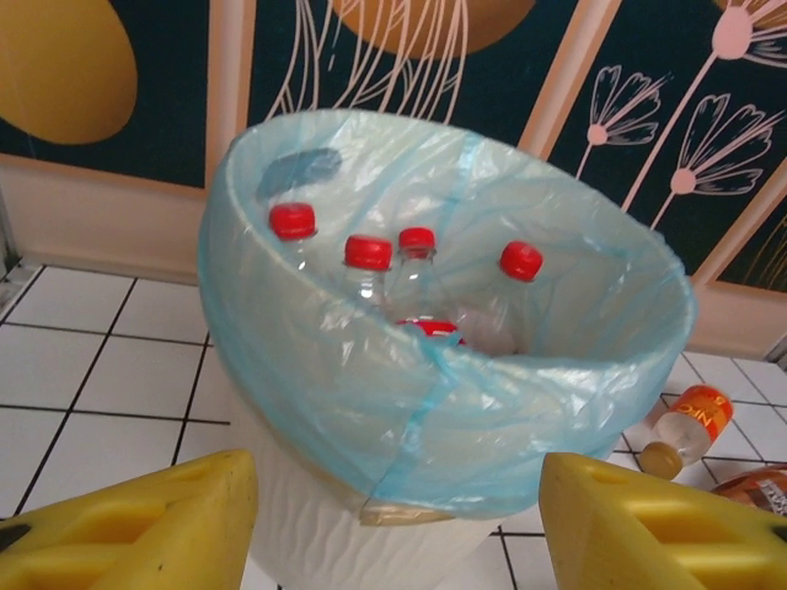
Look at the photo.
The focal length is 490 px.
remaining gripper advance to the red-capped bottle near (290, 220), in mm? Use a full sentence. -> Ignoring sideways offset, the red-capped bottle near (290, 220) is ahead of the fingertips along the tool axis by 248 mm.
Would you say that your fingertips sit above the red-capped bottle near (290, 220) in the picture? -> No.
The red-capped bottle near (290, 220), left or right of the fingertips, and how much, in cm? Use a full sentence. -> Measured sideways from the fingers, the position of the red-capped bottle near (290, 220) is 7.1 cm to the left.
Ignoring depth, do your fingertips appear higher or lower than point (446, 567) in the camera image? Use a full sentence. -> The fingertips are higher in the camera image.
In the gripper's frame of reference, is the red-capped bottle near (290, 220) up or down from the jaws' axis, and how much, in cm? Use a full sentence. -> The gripper's vertical error to the red-capped bottle near (290, 220), expressed in its own frame, is 2.7 cm down.
